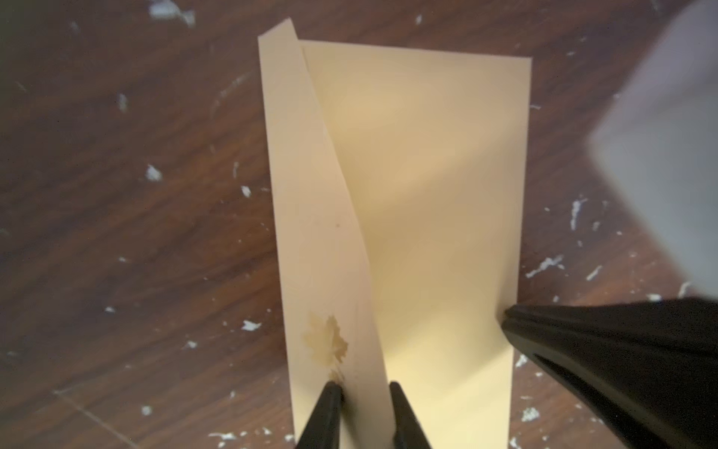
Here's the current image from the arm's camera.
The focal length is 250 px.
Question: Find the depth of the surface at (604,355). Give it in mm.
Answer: 73mm or so.

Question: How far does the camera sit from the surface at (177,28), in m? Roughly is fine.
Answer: Roughly 0.09m from the viewpoint.

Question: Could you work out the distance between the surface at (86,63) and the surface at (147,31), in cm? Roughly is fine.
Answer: Best guess: 2cm.

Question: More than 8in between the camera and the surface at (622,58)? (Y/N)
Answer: N

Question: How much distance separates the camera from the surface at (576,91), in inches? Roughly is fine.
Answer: 4in.

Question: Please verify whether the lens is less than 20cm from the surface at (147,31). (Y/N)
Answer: Y

